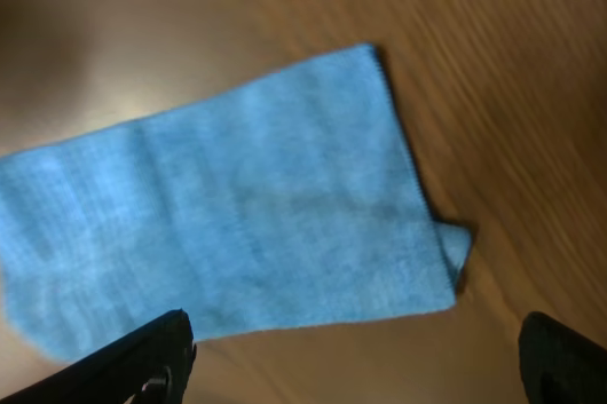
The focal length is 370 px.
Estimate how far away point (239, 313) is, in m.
0.283
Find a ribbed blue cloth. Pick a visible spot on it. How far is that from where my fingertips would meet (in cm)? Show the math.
Where the fingertips would meet: at (349, 340), depth ≈ 9.5 cm
Ribbed blue cloth: at (230, 210), depth ≈ 26.5 cm
Forward = object depth - fingertip depth = 26.5 - 9.5 = 17.0 cm
Right of the fingertips ≈ -8.5 cm
Down from the fingertips ≈ -3.1 cm
Straight-line distance = sqrt(forward^2 + right^2 + down^2) = sqrt(17.0^2 + (-8.5)^2 + (-3.1)^2) = 19.3 cm
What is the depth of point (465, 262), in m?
0.282
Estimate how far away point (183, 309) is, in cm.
28.1
